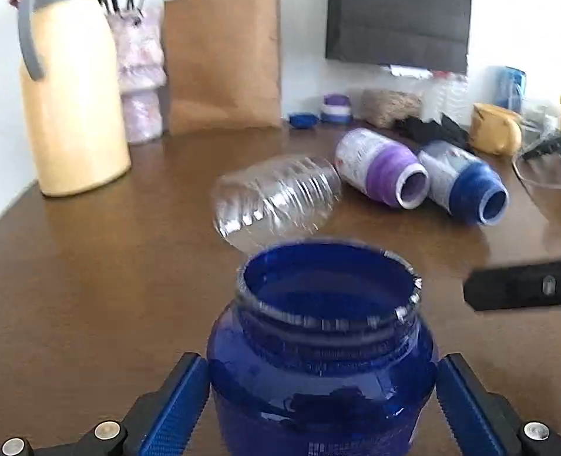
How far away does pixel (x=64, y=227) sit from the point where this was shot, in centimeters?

33.8 cm

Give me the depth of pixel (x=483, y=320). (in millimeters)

208 mm

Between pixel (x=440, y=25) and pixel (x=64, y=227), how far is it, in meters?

0.648 m

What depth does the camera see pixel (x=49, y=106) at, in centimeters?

35.1 cm

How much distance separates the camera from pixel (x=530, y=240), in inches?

11.7 in

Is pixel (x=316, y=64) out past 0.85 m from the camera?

no

